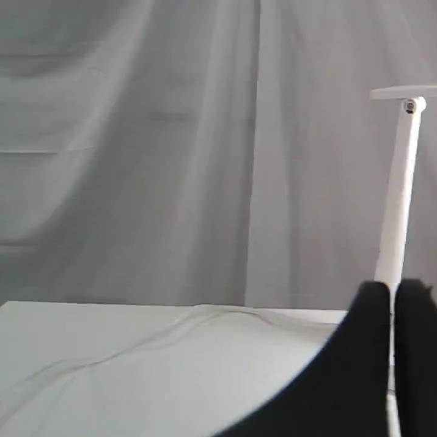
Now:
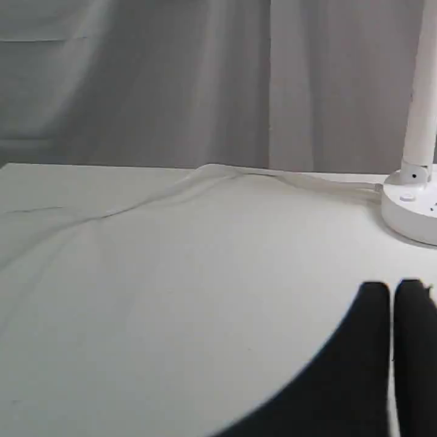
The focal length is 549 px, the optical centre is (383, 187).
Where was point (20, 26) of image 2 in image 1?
[15, 139]
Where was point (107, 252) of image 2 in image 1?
[100, 402]
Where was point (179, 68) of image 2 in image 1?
[166, 181]
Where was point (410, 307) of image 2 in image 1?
on the gripper
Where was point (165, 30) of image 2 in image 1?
[155, 146]
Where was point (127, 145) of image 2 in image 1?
[109, 252]
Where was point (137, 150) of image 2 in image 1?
[118, 257]
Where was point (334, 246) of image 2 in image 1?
hidden
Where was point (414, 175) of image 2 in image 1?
hidden
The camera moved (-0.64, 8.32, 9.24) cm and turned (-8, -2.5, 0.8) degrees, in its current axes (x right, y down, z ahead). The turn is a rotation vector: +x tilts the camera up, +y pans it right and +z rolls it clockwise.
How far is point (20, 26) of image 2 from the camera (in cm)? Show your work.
Same point in image 1: (15, 139)
Lens distortion: small
Corrected for the turn = (15, 139) rotated by (8, 2.5, -0.8) degrees = (40, 68)
Shift in y = 68 - 26 = 42 px
Pixels from centre = 68 - 187 = -119 px
Depth = (focal length · move down - pixels from centre · move ahead) / shift = (549 · 8.32 - (-119) · 9.24) / 42 = (4567.68 - (-1099.56)) / 42 = 5667.24 / 42 = 134.9 cm
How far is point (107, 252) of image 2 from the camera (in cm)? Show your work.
Same point in image 1: (100, 402)
Lens distortion: small
Corrected for the turn = (100, 402) rotated by (8, 2.5, -0.8) degrees = (143, 318)
Shift in y = 318 - 252 = 66 px
Pixels from centre = 318 - 187 = 131 px
Depth = (focal length · move down - pixels from centre · move ahead) / shift = (549 · 8.32 - 131 · 9.24) / 66 = (4567.68 - 1210.44) / 66 = 3357.24 / 66 = 50.9 cm
